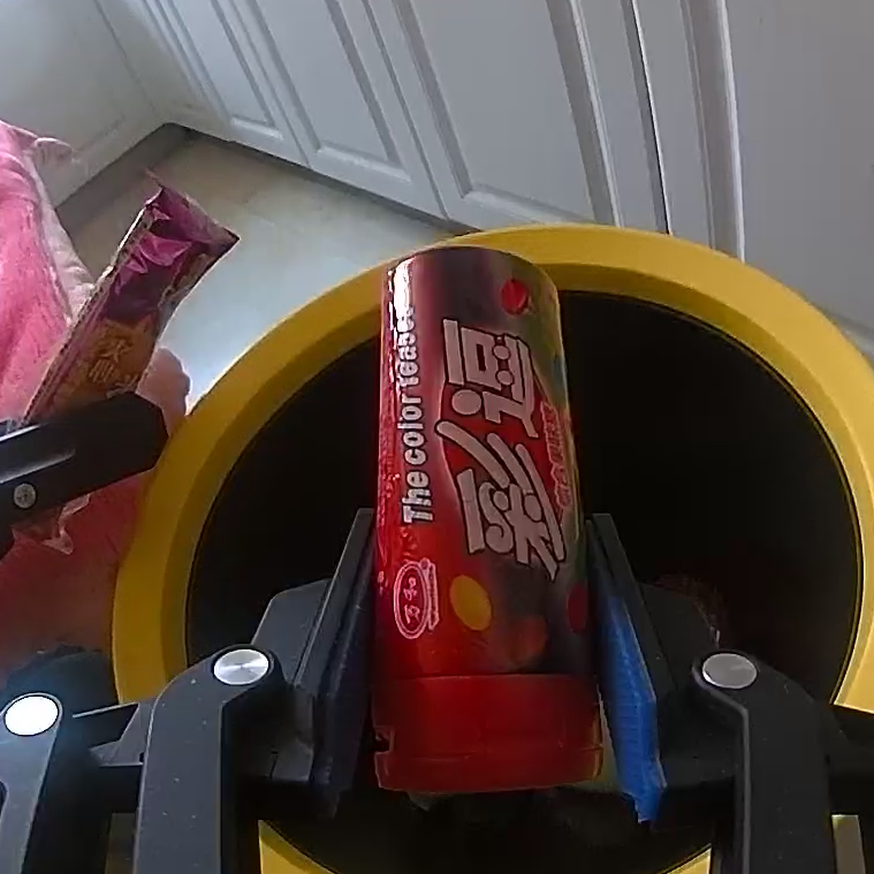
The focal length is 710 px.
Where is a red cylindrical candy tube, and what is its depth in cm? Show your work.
Position in the image: (477, 503)
Opposite edges: (375, 525), (579, 513)
Apparent size = sqrt((579 - 375)^2 + (525 - 513)^2) = 204 px
Physical size ≈ 3.1 cm
Depth = focal length * physical size / apparent size = 710 * 3.1 / 204 = 10.8 cm
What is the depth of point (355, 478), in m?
0.326
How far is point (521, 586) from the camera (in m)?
0.095
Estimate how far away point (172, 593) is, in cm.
22.7
